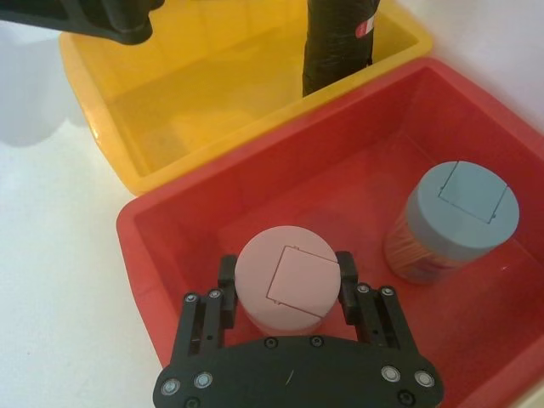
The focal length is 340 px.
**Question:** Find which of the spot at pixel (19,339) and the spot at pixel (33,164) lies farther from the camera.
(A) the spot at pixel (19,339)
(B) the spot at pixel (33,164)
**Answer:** (B)

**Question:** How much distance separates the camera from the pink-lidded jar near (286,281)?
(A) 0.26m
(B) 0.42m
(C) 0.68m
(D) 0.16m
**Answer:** (D)

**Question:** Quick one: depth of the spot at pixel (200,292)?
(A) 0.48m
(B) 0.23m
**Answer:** (B)

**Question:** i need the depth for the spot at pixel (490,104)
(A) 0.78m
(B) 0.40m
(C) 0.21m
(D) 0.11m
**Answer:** (C)

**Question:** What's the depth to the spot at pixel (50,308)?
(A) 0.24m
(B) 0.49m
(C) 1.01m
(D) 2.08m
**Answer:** (A)

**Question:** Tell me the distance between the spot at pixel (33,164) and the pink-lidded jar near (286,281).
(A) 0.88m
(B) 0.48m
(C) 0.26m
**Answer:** (C)

